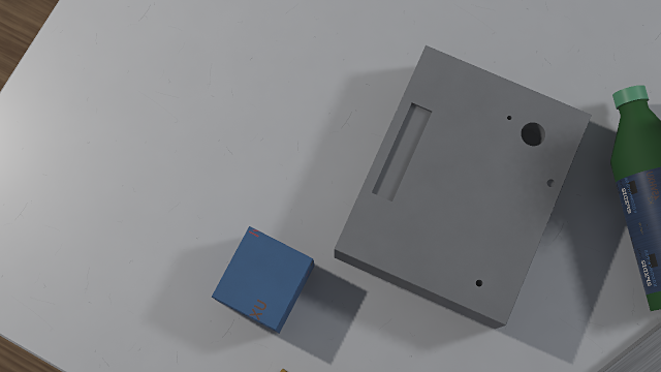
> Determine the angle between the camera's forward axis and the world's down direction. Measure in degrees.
12 degrees
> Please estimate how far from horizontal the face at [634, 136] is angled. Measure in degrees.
42 degrees
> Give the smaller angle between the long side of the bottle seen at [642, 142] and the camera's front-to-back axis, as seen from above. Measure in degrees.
10 degrees
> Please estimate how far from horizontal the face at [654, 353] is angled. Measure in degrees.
0 degrees
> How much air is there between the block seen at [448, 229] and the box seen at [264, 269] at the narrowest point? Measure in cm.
1.9 cm
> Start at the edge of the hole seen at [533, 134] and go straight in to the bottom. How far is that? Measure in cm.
2.6 cm
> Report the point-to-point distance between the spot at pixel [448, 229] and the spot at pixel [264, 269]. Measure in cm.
16.4 cm
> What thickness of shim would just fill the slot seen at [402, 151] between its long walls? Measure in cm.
2.0 cm
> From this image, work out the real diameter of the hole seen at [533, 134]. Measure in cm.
2.2 cm
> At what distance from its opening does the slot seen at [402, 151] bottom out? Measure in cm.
0.4 cm
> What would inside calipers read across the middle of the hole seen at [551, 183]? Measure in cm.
0.7 cm
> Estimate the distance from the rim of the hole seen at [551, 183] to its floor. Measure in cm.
0.4 cm
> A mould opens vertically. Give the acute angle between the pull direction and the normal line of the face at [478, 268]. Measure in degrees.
0 degrees
